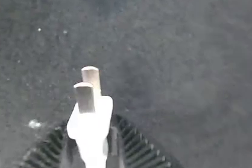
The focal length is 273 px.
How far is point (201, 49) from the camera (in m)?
0.127
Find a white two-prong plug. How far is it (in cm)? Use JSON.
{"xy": [90, 140], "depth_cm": 11.0}
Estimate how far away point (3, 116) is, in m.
0.140
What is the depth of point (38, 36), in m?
0.123
